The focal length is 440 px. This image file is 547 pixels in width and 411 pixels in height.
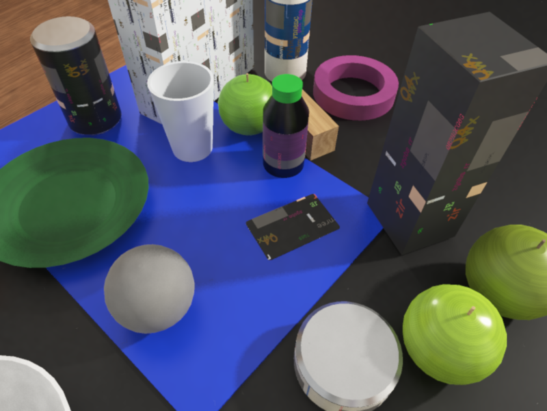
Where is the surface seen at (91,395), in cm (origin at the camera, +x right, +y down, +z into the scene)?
(-14.7, 15.3, 35.4)

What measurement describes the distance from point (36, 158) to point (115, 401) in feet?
0.957

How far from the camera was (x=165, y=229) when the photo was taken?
454 mm

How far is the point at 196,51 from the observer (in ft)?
1.671

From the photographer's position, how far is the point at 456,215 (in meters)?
0.416

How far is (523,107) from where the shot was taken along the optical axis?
1.047ft

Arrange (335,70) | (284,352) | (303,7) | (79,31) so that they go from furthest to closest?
(335,70) → (303,7) → (79,31) → (284,352)

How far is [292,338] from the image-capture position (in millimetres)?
386

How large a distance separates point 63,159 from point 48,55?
0.373 feet

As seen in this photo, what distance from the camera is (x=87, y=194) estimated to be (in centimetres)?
47.7

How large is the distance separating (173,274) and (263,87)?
10.07 inches

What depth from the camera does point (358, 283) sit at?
42.1cm

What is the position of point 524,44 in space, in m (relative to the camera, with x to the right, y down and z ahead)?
(0.175, -0.113, 0.306)

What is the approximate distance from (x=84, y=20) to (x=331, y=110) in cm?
30.8

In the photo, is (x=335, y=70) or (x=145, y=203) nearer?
(x=145, y=203)

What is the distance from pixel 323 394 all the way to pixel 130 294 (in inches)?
6.46

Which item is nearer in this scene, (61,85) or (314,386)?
(314,386)

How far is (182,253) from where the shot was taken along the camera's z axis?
0.437 m

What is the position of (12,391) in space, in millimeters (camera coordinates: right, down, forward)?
(-200, 142, 335)

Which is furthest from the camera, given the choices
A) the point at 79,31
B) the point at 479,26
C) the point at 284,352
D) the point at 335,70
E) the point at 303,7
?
the point at 335,70

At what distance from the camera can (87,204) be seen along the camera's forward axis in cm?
46.8

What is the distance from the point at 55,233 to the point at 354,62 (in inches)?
17.24

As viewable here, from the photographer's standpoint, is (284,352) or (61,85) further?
(61,85)
